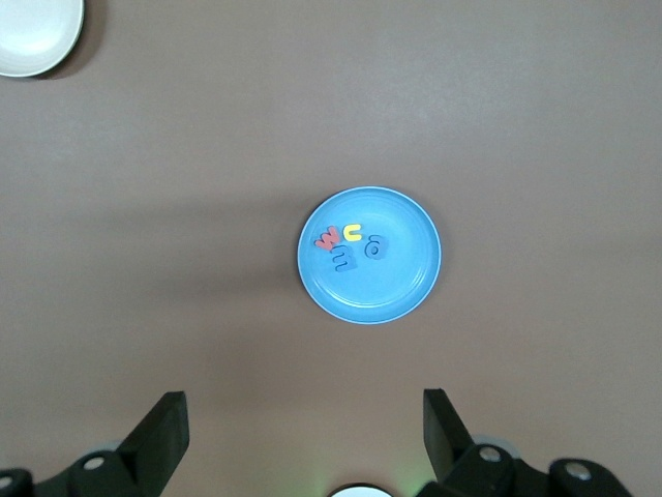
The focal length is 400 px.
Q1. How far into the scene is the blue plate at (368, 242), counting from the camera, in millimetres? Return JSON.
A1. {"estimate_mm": 565}

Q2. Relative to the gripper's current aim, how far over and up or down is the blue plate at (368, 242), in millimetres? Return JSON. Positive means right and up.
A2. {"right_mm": 64, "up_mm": 23}

